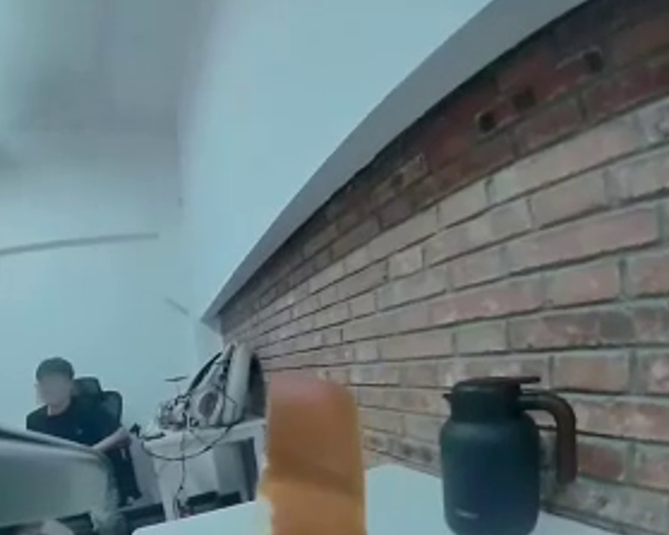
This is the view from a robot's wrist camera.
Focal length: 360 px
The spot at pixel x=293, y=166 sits three feet from the camera.
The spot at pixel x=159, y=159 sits nine feet from the camera.
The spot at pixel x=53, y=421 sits five feet from the camera.
